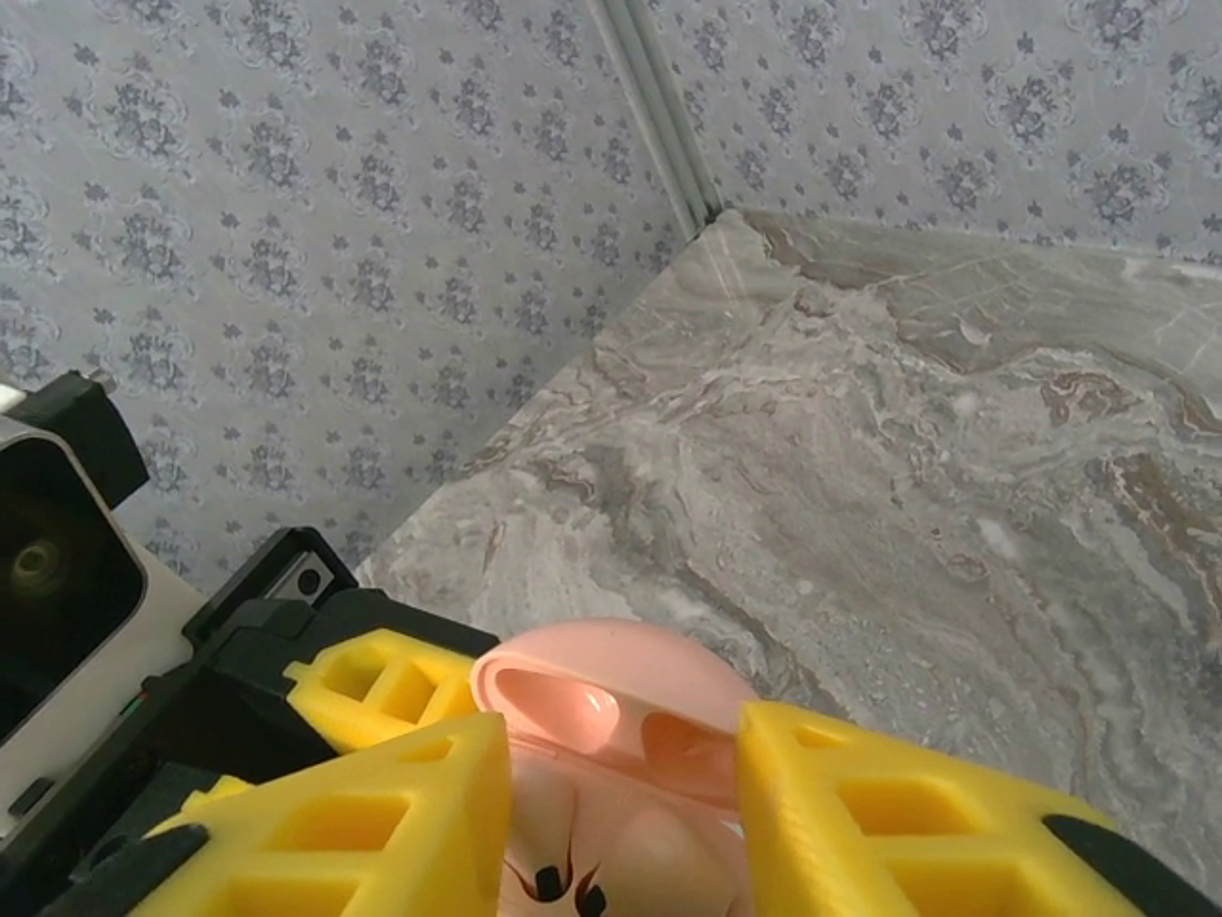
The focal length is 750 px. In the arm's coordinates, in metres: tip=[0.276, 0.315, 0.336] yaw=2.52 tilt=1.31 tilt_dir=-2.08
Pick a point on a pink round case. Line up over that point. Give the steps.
Pink round case: pixel (621, 707)
Spot straight below the gripper: (650, 772)
Gap right in the image: about 0.000 m
Gap up in the image: about 0.006 m
Image right, in the arm's axes = (cos(yaw), sin(yaw)) = (cos(2.52), sin(2.52)) = (-0.813, 0.582)
Image up, in the arm's axes = (-sin(yaw), cos(yaw)) = (-0.582, -0.813)
Move = gap right * image right + gap up * image up = 0.000 * (-0.813, 0.582) + 0.006 * (-0.582, -0.813) = (-0.003, -0.005) m
Target = tip + move = (0.276, 0.315) + (-0.003, -0.005) = (0.273, 0.310) m
Length of the move = sqrt((-0.003)^2 + (-0.005)^2) = 0.006 m
Lined up to begin with (within 0.02 m)? 0.006 < 0.02, so yes
